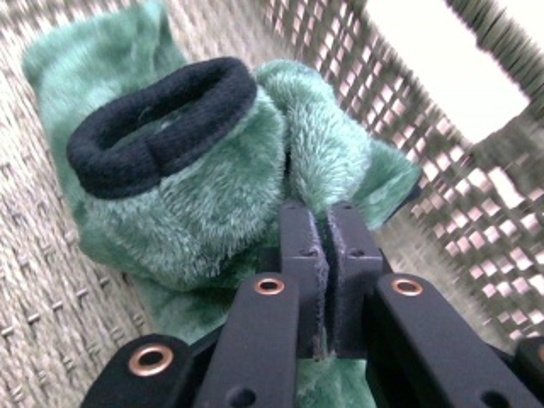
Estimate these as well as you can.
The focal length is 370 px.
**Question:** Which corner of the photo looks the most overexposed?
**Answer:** The upper right

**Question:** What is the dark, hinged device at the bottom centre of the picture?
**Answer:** A robot gripper

**Question:** How far back from the lens is the green fleece garment at [203, 211]? In cm, please. Round it.
**Answer:** ~11 cm

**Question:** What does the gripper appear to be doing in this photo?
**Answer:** Grasping a piece of clothing

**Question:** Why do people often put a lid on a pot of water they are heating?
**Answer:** A lid traps heat so the water boils faster.

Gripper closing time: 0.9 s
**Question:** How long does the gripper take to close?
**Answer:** 0.9 s

